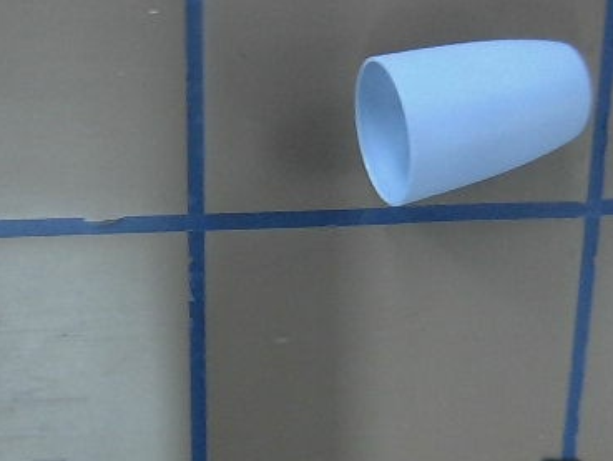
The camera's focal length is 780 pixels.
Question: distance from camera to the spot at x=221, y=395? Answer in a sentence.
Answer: I'd estimate 18.4 in.

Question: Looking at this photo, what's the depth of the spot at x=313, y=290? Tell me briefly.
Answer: 18.4 in, roughly.

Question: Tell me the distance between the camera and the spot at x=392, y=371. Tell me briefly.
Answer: Around 19.0 in.

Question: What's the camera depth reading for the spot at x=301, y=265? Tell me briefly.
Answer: 18.2 in or so.

